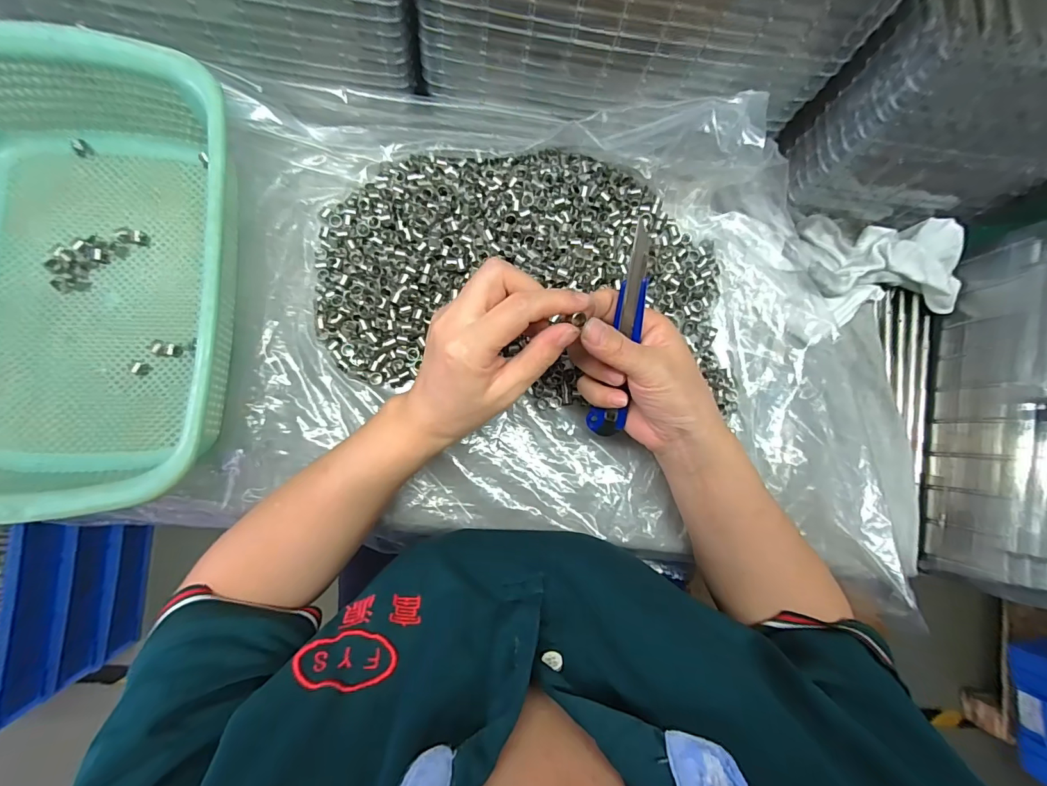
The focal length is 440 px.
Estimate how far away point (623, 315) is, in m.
0.28
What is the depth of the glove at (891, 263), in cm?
37.8
